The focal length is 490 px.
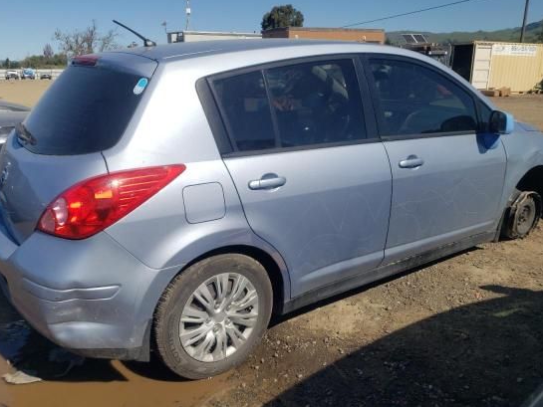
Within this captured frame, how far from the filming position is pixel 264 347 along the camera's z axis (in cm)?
305

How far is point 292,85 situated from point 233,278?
1.16 meters

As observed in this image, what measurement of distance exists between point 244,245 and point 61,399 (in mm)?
1275

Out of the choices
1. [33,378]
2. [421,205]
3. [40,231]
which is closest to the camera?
[40,231]

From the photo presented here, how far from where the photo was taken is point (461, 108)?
12.0ft

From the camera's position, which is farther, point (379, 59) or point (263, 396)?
point (379, 59)

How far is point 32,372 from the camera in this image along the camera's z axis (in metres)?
2.83

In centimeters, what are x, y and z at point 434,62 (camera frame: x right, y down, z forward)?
(119, -104, 363)

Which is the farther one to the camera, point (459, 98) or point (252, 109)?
point (459, 98)

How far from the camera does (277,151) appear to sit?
8.91 feet

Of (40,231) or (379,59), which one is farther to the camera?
(379,59)

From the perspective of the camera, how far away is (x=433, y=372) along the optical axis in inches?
109

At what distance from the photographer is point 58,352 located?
3.02 metres

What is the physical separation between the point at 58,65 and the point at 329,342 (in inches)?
2961

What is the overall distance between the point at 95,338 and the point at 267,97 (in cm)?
155

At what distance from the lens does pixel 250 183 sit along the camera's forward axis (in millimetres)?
2564

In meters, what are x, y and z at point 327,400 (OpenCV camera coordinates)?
(0.29, 1.02, 2.56)

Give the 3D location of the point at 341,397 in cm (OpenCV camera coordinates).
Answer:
(36, 101, 258)

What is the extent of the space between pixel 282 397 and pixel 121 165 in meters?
1.45

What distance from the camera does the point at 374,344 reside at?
3.05m

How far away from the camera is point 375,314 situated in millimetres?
3413

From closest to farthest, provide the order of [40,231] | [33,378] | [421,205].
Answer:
1. [40,231]
2. [33,378]
3. [421,205]

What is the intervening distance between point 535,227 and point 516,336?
2067 millimetres
